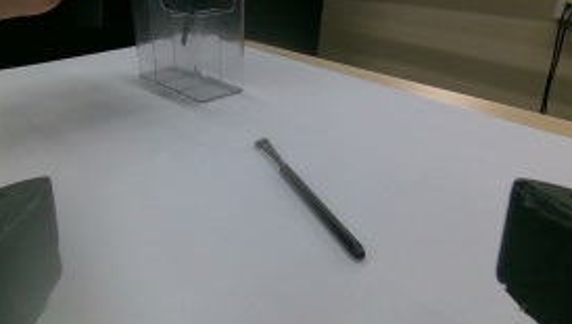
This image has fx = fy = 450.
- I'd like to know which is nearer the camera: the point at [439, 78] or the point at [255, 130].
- the point at [255, 130]
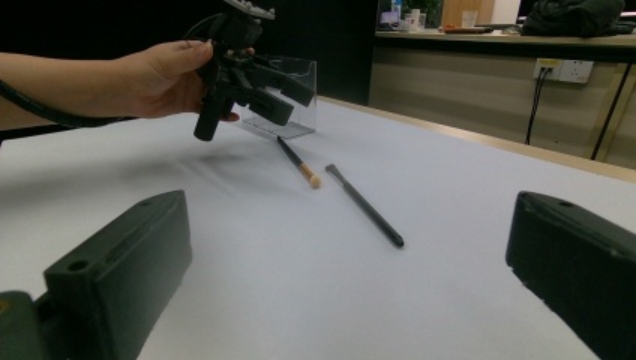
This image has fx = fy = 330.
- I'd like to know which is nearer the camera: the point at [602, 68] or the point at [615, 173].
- the point at [615, 173]
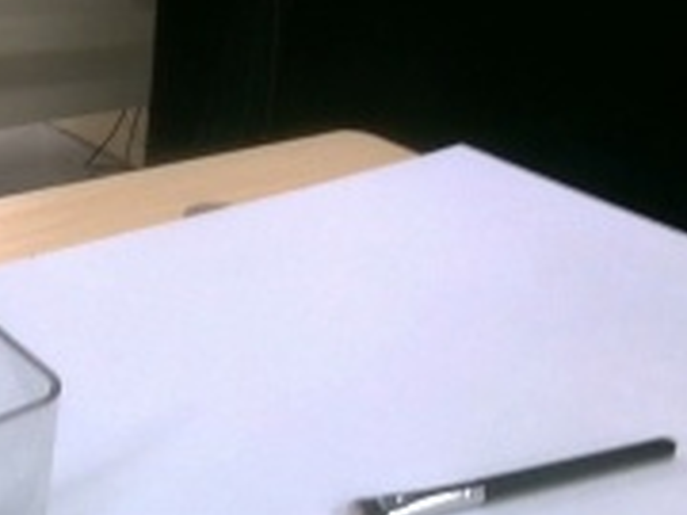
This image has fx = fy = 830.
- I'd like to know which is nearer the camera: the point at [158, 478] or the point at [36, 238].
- the point at [158, 478]
